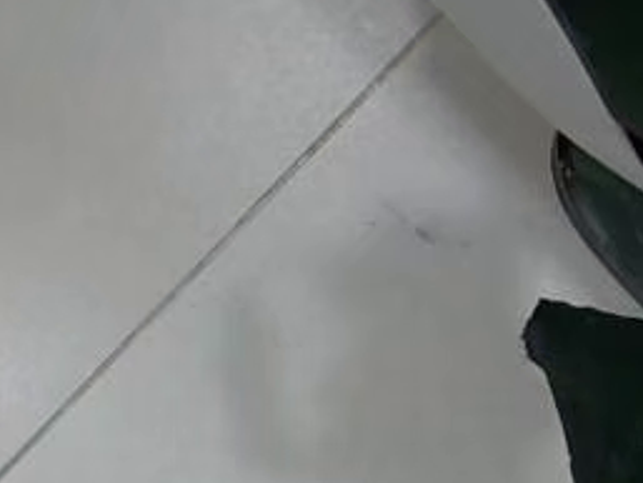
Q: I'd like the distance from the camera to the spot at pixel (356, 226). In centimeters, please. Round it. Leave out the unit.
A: 47
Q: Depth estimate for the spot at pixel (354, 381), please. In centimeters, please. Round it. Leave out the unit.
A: 47
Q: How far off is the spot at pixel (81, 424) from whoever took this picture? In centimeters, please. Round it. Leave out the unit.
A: 48
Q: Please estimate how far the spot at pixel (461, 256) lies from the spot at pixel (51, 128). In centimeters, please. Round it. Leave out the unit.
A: 20
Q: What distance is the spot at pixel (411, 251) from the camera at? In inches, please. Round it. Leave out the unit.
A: 18
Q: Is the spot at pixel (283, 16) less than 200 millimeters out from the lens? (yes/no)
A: No
